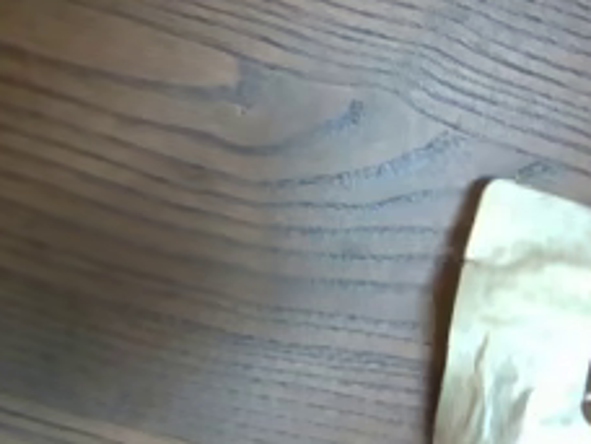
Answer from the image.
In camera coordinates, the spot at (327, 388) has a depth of 0.274 m.
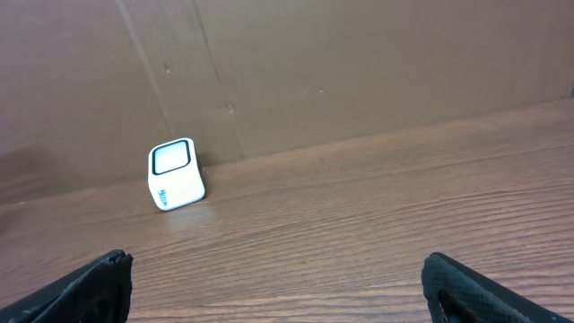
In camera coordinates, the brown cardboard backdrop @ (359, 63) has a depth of 0.552 m.
